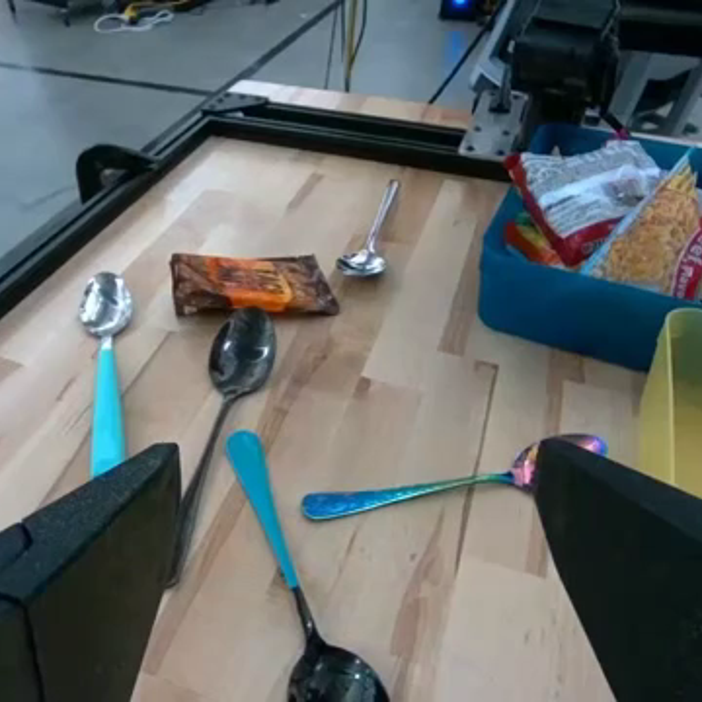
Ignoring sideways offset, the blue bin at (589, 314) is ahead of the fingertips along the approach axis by 31 cm.
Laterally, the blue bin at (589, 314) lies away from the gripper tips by 18 cm to the right.
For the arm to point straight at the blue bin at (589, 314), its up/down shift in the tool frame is 6 cm down.
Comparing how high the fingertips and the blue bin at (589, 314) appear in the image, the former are lower.
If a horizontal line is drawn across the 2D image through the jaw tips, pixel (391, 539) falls below it.
